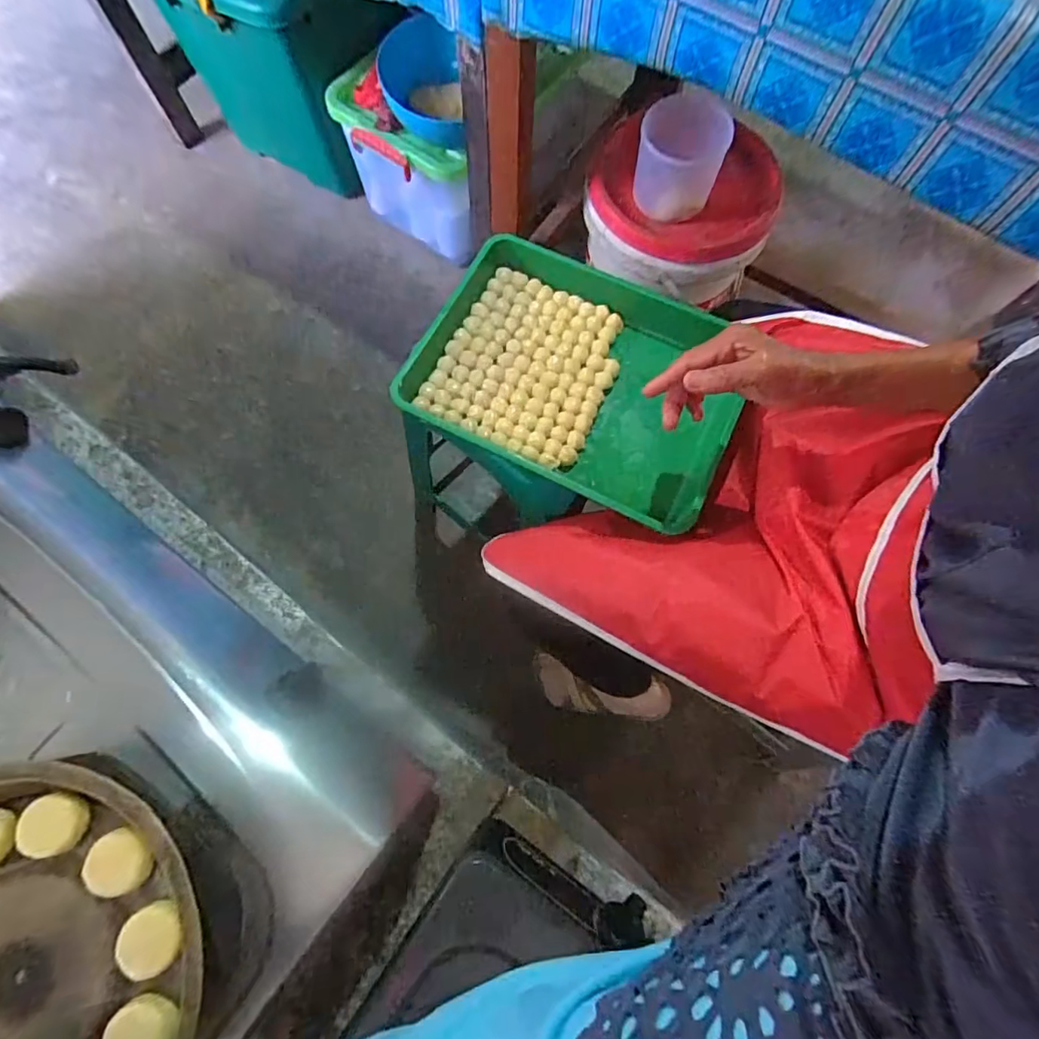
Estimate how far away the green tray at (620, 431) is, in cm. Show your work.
Edge pixels: (391, 400), (739, 400)
True size ~ 40.4 cm
Size in pixels = 739 - 391 = 348 px
Focal length ~ 540 px
Distance = focal length * true size / size in pixels = 540 * 40.4 / 348 = 62.7 cm
